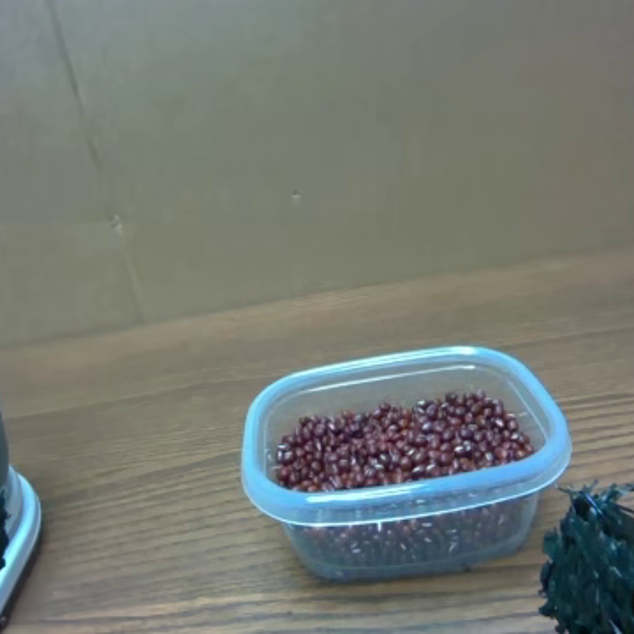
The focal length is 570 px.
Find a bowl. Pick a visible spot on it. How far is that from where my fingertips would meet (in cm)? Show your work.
Where the fingertips would meet: at (284, 524), depth: about 9.5 cm
Bowl: at (425, 527), depth: about 26.5 cm
Ahead = object depth - fingertip depth = 26.5 - 9.5 = 17.0 cm
Right of the fingertips: about 6.5 cm
Down from the fingertips: about 6.4 cm
Total distance = sqrt(ahead^2 + right^2 + down^2) = sqrt(17.0^2 + 6.5^2 + 6.4^2) = 19.3 cm
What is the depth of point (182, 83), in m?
0.555
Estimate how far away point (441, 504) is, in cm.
25.0
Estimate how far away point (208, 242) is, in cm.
62.2
